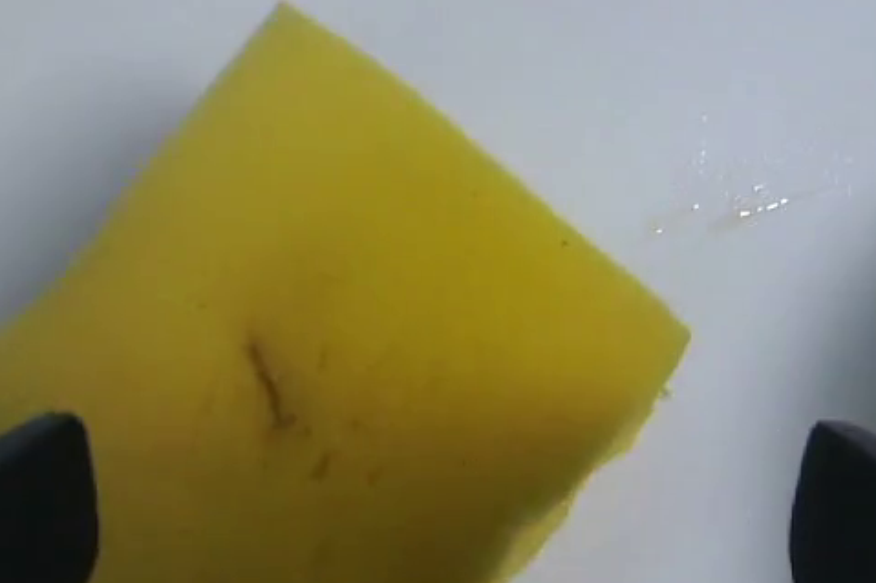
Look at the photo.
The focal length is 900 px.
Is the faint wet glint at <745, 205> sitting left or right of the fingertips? Right!
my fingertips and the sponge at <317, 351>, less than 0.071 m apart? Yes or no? Yes
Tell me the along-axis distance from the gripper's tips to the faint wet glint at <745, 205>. About 12.1 cm, forward only.
